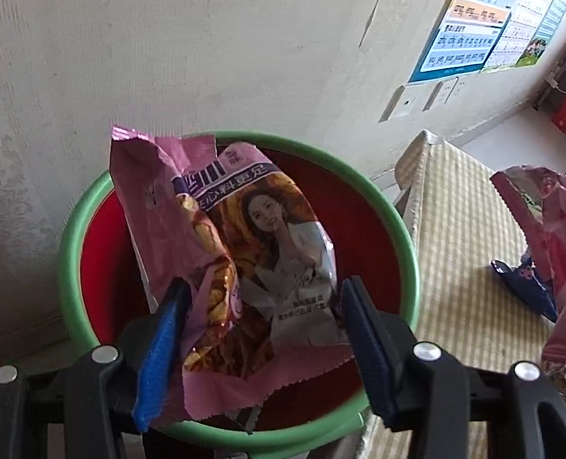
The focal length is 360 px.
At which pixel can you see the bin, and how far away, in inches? (85, 232), 8.1 inches
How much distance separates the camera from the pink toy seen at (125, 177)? There isn't a pink toy in this view.
